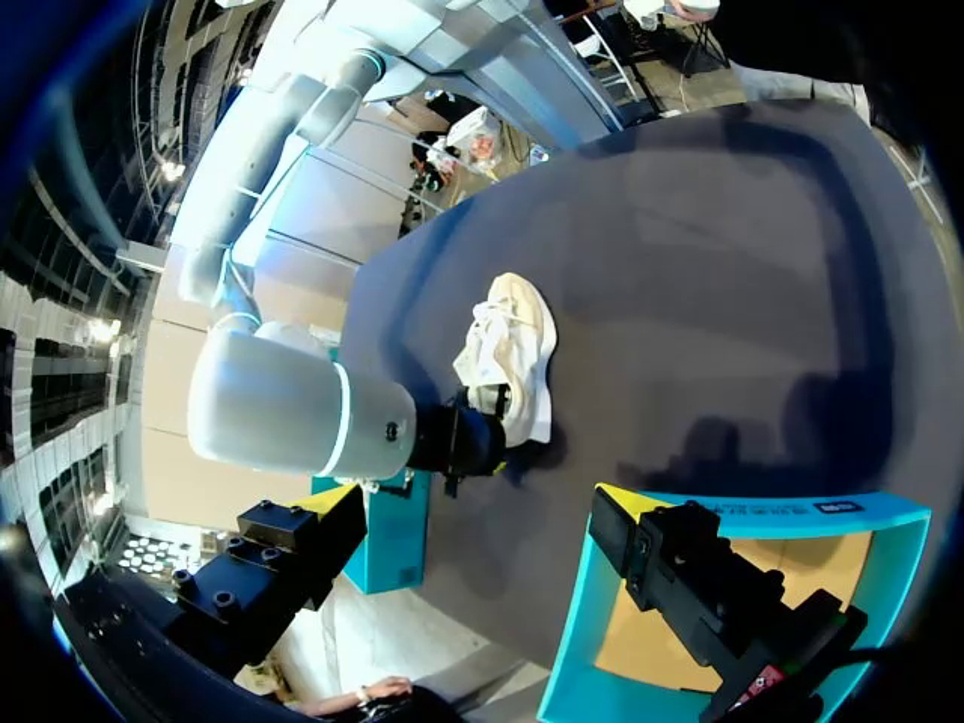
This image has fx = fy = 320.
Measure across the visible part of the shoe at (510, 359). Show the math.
True size ≈ 13.1 cm
Edge pixels: (459, 356), (547, 362)
Apparent size = √((547 − 459)² + (362 − 356)²) = 88 px
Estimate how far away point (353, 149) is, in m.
2.155
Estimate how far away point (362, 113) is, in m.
2.138
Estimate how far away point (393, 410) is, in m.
0.258
